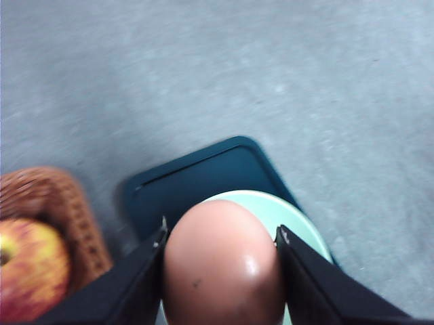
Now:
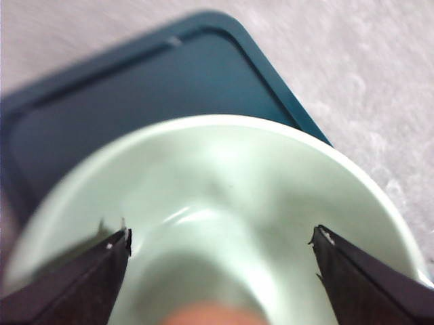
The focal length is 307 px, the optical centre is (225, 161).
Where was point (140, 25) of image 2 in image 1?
[204, 141]
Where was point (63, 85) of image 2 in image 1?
[167, 172]
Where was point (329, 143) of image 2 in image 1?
[303, 212]
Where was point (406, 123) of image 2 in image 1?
[349, 205]
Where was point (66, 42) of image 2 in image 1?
[166, 148]
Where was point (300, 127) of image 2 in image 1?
[288, 202]
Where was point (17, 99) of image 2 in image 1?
[144, 177]
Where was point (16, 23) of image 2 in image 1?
[141, 136]
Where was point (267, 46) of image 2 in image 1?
[272, 156]
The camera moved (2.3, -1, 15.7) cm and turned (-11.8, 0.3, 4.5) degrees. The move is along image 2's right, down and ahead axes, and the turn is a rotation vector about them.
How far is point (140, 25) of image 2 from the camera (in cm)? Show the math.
Match in image 1: (204, 141)
Lens distortion: small
Corrected for the turn = (204, 141) rotated by (11.8, -0.3, -4.5) degrees = (198, 78)
Disparity in x = 198 − 140 = 58 px
Pixels from centre = 198 − 225 = -27 px
Depth = (focal length × move right − pixels from centre × move ahead) / disparity = (307 × 2.3 − (-27) × 15.7) / 58 = (706.1 − (-423.9)) / 58 = 1130 / 58 = 19.5 cm
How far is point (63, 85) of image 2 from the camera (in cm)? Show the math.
Match in image 1: (167, 172)
Lens distortion: small
Corrected for the turn = (167, 172) rotated by (11.8, -0.3, -4.5) degrees = (163, 113)
Disparity in x = 163 − 63 = 100 px
Pixels from centre = 163 − 225 = -62 px
Depth = (focal length × move right − pixels from centre × move ahead) / disparity = (307 × 2.3 − (-62) × 15.7) / 100 = (706.1 − (-973.4)) / 100 = 1679.5 / 100 = 16.8 cm
